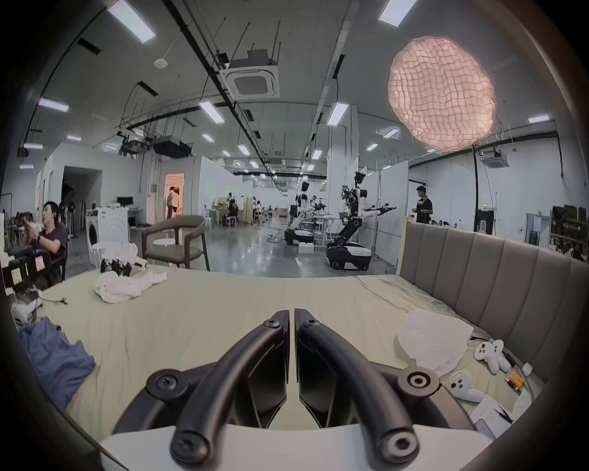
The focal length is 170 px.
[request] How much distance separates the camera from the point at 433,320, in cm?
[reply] 39.5 centimetres
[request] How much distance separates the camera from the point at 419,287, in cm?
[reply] 77.0 centimetres
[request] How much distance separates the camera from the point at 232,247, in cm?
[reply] 368.2 centimetres
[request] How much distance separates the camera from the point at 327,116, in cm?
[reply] 560.0 centimetres
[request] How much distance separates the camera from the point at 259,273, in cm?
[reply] 232.2 centimetres
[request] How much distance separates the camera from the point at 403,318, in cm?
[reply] 53.5 centimetres
